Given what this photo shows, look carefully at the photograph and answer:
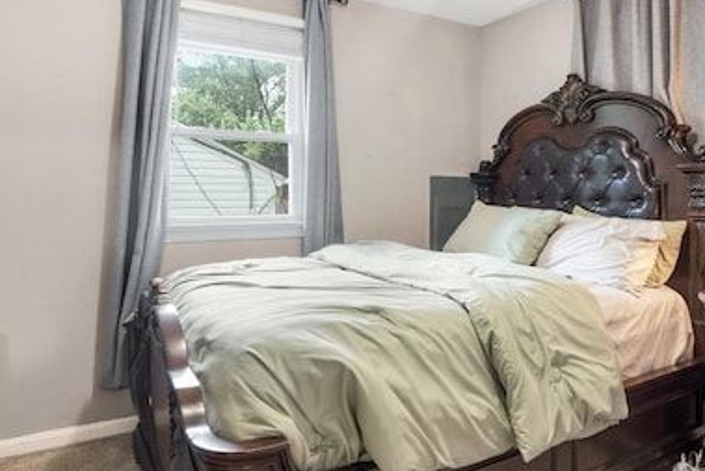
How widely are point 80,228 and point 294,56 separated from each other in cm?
151

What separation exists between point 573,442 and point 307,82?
95.7 inches

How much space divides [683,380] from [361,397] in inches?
61.4

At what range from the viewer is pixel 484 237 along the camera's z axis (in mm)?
3011

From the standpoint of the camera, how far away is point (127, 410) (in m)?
3.14

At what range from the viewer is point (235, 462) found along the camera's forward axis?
1.30 meters

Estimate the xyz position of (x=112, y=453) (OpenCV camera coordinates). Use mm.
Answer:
(-1102, 1016, 2839)

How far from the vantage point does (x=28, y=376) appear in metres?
2.94

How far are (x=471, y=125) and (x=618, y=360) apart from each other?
7.79 feet

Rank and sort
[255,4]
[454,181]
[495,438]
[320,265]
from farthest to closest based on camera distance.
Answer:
1. [454,181]
2. [255,4]
3. [320,265]
4. [495,438]

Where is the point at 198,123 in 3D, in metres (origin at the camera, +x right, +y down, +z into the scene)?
(-0.87, -0.65, 3.34)

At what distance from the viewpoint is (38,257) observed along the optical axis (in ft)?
9.65

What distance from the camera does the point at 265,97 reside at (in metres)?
3.49

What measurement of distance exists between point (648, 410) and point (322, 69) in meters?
2.50

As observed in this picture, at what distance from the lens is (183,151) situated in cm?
330

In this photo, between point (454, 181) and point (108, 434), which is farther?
point (454, 181)

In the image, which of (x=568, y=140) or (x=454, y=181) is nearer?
(x=568, y=140)

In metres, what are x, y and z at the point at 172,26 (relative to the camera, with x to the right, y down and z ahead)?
(-0.92, -1.09, 3.01)

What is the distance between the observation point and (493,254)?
2842mm

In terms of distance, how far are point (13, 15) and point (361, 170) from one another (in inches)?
76.1

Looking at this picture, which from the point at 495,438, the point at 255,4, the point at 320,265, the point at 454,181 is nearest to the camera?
the point at 495,438

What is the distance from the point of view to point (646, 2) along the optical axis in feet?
8.71
